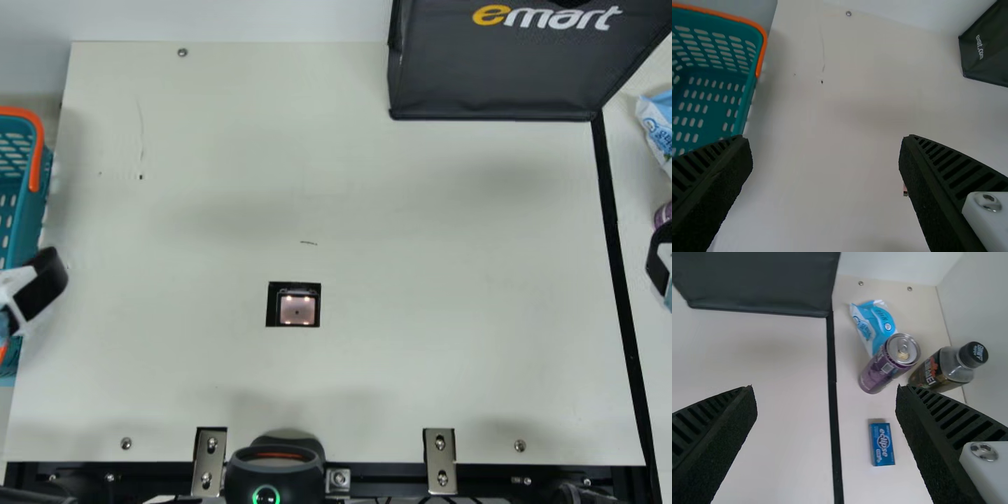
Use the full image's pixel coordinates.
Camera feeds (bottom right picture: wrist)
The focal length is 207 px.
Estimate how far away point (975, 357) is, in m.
0.315
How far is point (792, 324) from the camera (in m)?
0.450
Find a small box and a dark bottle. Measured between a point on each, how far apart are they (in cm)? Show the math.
Small box: at (882, 444), depth: about 38.2 cm
Dark bottle: at (942, 370), depth: about 34.8 cm
Gap in the image plane: about 16.7 cm
Depth gap = 38.2 - 34.8 = 3.4 cm
Distance = sqrt(gap in the image plane^2 + depth gap^2) = sqrt(16.7^2 + 3.4^2) = 17.0 cm
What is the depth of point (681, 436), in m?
0.074
